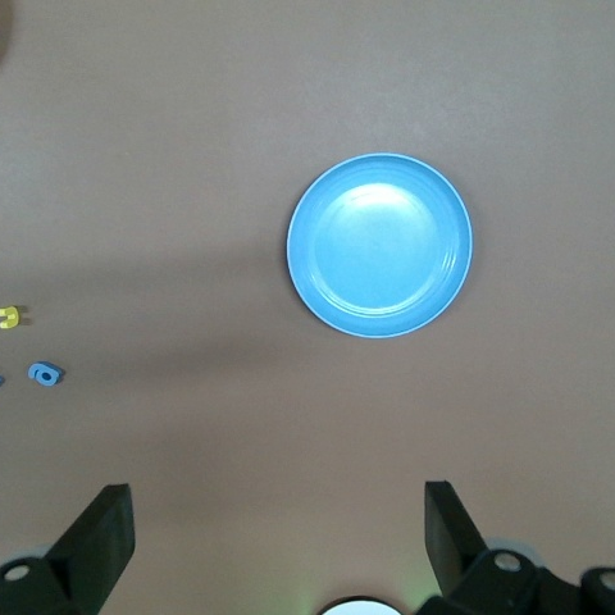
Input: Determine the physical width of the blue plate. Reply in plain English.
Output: The blue plate: about 7.8 inches.
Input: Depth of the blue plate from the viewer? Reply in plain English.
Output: It's about 21.5 inches away.
